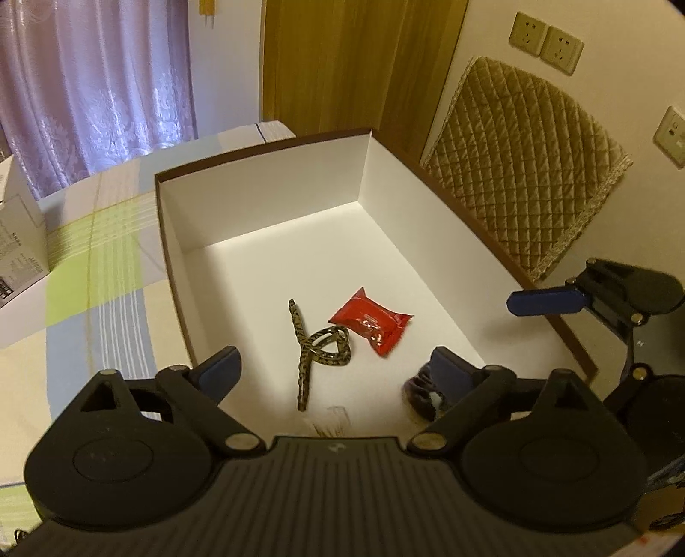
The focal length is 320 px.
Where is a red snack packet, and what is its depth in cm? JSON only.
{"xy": [362, 316], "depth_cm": 30.0}
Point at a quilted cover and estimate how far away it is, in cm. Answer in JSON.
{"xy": [517, 149], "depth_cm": 57.1}
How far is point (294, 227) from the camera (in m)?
0.389
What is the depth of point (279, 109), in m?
0.547
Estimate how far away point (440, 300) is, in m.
0.345
